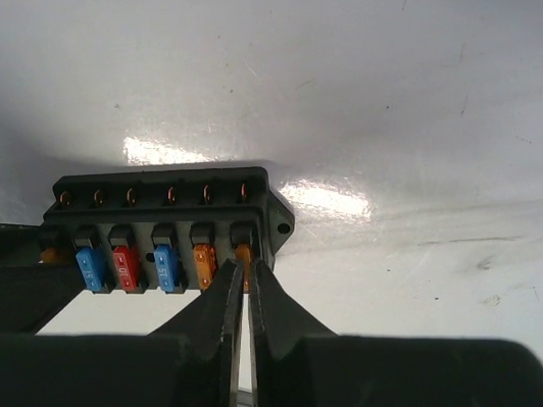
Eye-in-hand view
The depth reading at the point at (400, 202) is seventeen centimetres.
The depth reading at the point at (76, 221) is sixteen centimetres.
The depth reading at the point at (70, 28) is fifteen centimetres.
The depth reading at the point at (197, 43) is fourteen centimetres.
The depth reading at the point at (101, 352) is three centimetres.
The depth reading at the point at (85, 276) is sixteen centimetres.
